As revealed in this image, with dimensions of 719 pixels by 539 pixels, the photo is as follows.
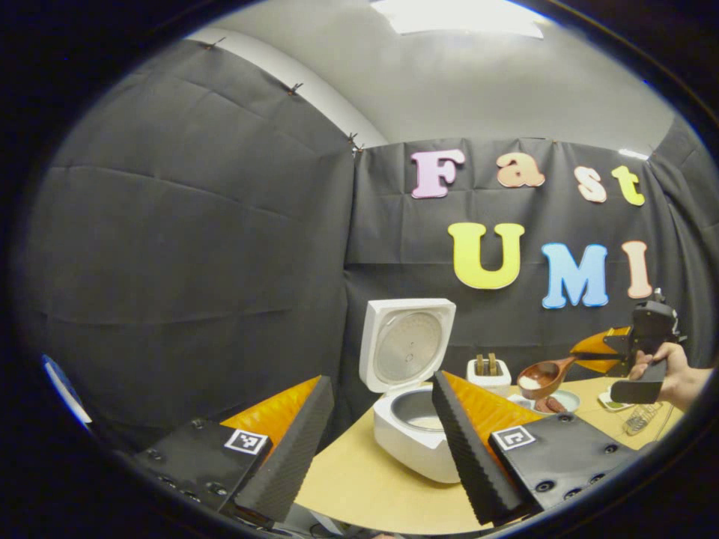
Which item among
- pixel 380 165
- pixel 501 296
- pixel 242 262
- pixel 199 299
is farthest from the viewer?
pixel 380 165

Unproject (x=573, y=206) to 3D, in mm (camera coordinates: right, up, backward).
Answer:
(1041, 364, -785)

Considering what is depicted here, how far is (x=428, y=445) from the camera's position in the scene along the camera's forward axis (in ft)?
1.110

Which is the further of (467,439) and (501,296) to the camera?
(501,296)

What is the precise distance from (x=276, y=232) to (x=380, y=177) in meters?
0.806

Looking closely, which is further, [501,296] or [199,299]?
[501,296]

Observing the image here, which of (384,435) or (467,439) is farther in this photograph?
(384,435)

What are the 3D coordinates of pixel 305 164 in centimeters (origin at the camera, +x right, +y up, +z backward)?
(-26.7, 57.1, -102.9)

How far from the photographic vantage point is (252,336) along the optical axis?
30.49 inches

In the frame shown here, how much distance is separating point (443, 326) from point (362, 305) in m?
0.666

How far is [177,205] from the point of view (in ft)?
1.671

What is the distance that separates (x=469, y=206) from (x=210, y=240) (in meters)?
1.124

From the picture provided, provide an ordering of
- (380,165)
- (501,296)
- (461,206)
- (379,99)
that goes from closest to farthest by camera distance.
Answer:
(501,296) < (461,206) < (380,165) < (379,99)

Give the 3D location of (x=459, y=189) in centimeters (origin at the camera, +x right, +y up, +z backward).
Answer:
(51.6, 48.3, -111.1)

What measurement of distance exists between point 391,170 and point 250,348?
1300 mm

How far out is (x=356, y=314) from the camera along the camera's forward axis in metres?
1.236

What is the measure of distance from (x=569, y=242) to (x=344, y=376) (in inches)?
55.23

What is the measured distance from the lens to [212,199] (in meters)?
0.622

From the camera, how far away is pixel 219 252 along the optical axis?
0.666 metres

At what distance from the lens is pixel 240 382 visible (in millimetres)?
695

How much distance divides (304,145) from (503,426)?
1.268 m

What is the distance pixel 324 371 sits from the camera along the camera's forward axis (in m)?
1.086

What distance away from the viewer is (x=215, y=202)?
0.634m
